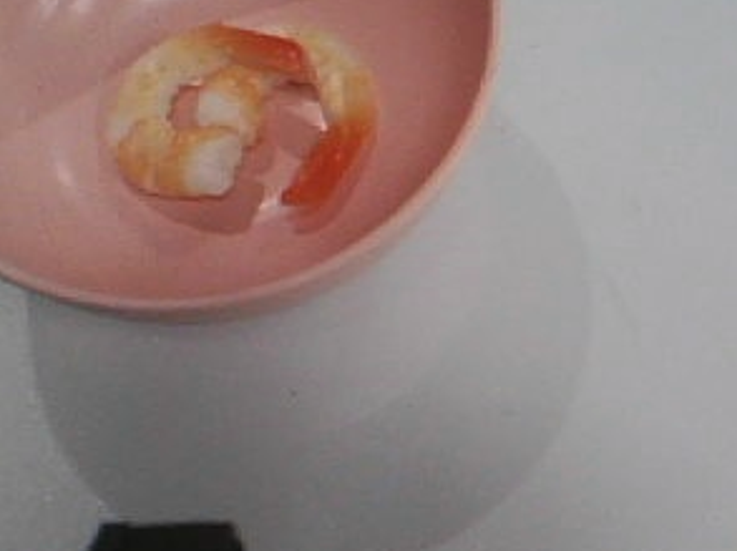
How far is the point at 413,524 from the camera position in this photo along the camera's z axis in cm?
29.0

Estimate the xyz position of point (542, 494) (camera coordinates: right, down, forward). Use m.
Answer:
(0.041, 0.052, 0.290)

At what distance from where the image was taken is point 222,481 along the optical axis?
29.7cm

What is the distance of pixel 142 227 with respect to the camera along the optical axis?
1.006ft

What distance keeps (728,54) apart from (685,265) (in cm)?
6.2

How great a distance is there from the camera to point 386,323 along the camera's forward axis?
0.308 metres

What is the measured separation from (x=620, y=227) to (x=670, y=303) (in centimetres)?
2.3

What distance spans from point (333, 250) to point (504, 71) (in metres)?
0.073

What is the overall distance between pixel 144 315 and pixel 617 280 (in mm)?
119

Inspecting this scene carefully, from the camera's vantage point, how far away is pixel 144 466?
0.299 metres

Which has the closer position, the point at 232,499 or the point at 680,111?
the point at 232,499

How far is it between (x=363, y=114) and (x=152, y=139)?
0.169 feet

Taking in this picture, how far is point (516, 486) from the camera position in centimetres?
29.2

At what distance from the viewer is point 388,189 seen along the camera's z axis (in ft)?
0.976

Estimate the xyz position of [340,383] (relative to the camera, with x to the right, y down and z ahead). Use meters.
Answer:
(-0.007, 0.026, 0.303)

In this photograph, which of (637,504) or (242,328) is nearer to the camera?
(637,504)

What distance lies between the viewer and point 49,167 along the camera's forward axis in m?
0.307

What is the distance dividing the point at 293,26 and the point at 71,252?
8.1 centimetres

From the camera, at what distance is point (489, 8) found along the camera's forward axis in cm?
26.9

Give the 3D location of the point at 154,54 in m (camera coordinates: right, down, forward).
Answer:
(-0.053, -0.055, 0.313)
